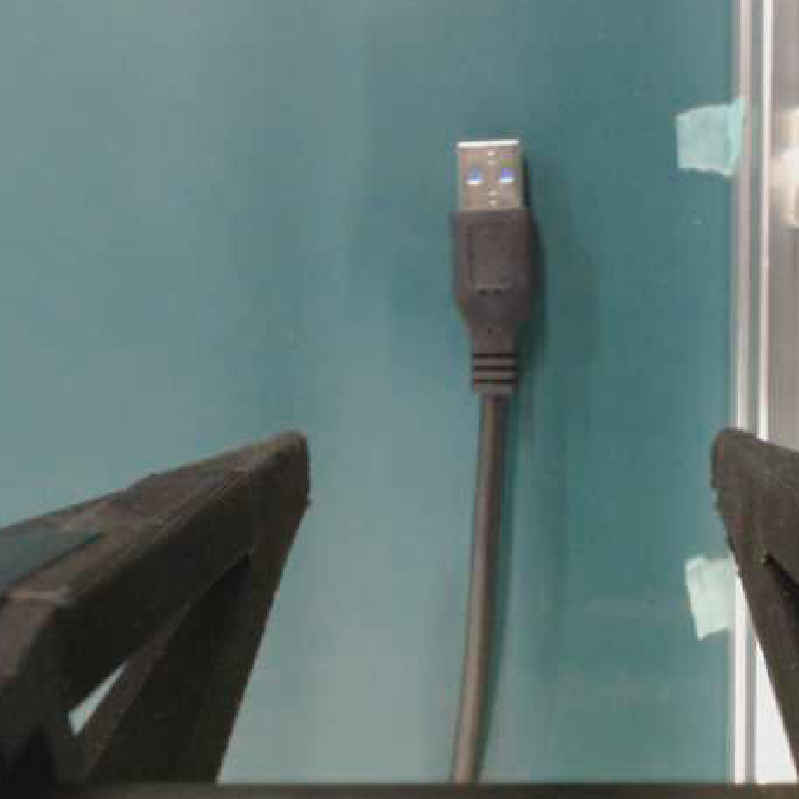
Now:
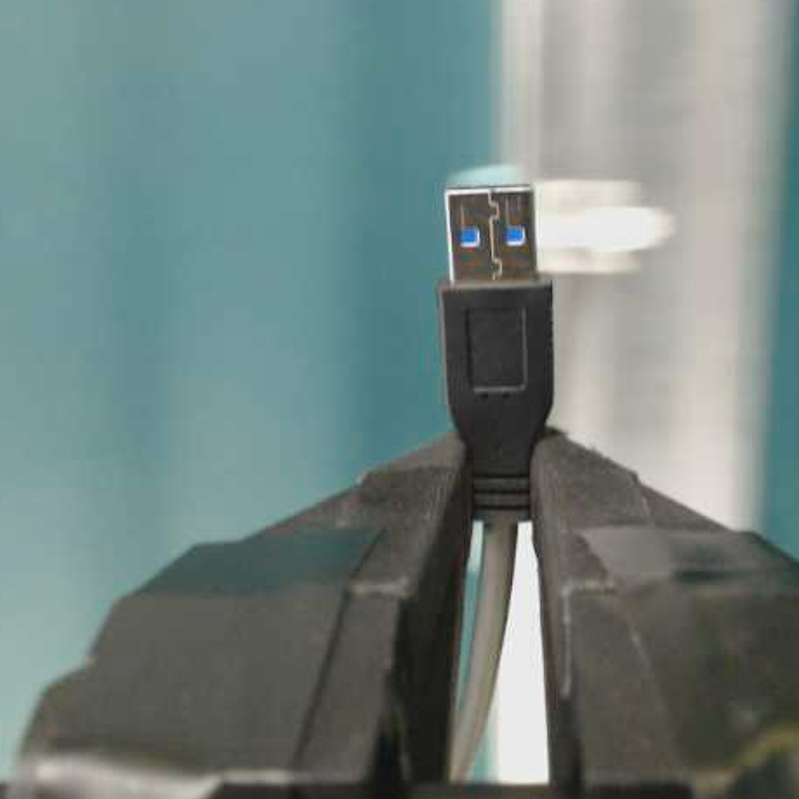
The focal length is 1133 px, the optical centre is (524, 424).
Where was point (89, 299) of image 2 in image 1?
[238, 284]
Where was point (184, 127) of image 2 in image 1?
[359, 64]
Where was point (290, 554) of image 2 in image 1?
on the gripper
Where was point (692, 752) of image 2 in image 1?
on the gripper
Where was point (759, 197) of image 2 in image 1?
out of view
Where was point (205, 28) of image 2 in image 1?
out of view
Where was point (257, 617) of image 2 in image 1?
on the gripper
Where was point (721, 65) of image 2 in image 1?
out of view
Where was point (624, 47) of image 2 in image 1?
out of view
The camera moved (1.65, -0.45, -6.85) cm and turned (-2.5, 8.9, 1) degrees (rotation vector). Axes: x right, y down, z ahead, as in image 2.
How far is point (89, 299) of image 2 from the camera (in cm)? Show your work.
Same point in image 1: (238, 284)
Lens distortion: small
With the camera's turn undone = (238, 284) rotated by (2.5, -8.9, -1) degrees = (36, 231)
Parallax in y = 231 - 299 = -68 px
Pixels from centre = 231 - 424 = -193 px
Depth = (focal length * move down - pixels from centre * move ahead) / parallax = (1133 * (-0.45) - (-193) * (-6.85)) / (-68) = (-509.85 - 1322.05) / (-68) = -1831.9 / (-68) = 26.9 cm
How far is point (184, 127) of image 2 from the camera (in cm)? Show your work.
Same point in image 1: (359, 64)
Lens distortion: small
With the camera's turn undone = (359, 64) rotated by (2.5, -8.9, -1) degrees = (162, -1)
Parallax in y = -1 - 127 = -128 px
Pixels from centre = -1 - 424 = -425 px
Depth = (focal length * move down - pixels from centre * move ahead) / parallax = (1133 * (-0.45) - (-425) * (-6.85)) / (-128) = (-509.85 - 2911.25) / (-128) = -3421.1 / (-128) = 26.7 cm
